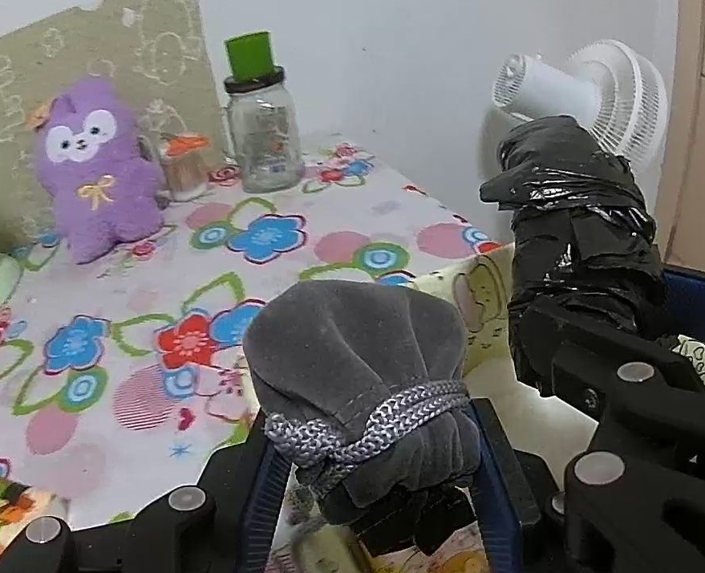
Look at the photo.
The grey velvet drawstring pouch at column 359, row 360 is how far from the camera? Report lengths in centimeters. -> 10.1 centimeters
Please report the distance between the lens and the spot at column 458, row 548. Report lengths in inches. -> 7.7 inches
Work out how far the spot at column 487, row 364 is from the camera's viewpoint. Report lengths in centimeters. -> 28.4 centimeters
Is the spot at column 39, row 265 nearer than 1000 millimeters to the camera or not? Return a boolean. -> true
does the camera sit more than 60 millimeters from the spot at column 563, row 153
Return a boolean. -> true
